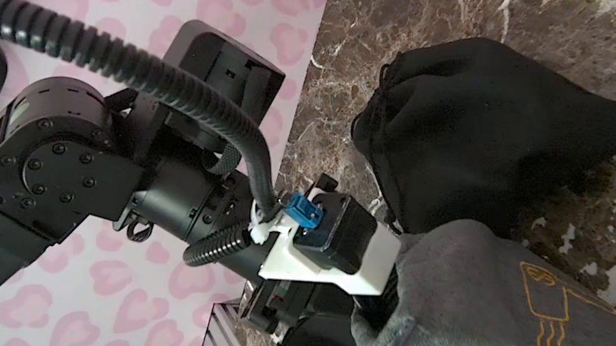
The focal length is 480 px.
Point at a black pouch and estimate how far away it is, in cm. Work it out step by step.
Pixel: (477, 130)
Opposite edges: (439, 45), (542, 195)
Span in the image = √((542 - 439)² + (195 - 45)²) = 182 px
True span ≈ 13.7 cm
Depth = focal length · true span / span in the image = 480 · 13.7 / 182 = 36.1 cm
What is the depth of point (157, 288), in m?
0.734
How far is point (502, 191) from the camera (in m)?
0.311
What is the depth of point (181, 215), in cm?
30.2
